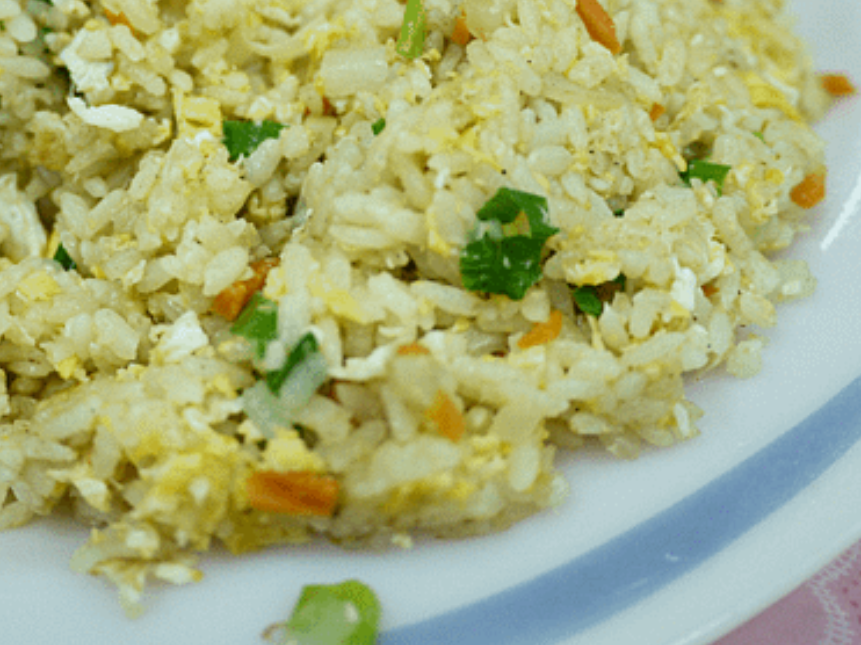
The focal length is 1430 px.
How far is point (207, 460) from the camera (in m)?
0.22
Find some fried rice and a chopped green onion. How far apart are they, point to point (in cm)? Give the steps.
Fried rice: at (275, 175), depth ≈ 25.9 cm
Chopped green onion: at (504, 247), depth ≈ 22.9 cm
Difference across the image ≈ 3.9 cm
Depth difference = 25.9 - 22.9 = 3.0 cm
Distance = sqrt(difference across the image^2 + depth difference^2) = sqrt(3.9^2 + 3.0^2) = 4.9 cm
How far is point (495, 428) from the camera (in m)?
0.22
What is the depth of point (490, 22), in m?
0.25
